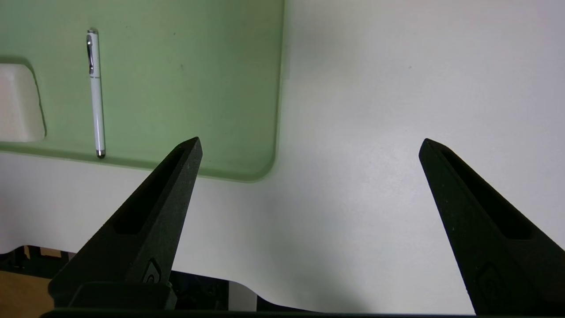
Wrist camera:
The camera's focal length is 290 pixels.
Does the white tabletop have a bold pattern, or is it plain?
It's plain.
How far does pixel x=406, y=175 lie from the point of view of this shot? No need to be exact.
296 millimetres
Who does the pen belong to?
Can't tell from the photo.
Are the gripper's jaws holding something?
No, they're empty.
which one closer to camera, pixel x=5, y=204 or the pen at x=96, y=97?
The pen at x=96, y=97
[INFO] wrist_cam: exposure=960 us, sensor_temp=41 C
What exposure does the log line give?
The log line gives an exposure of 960 us.
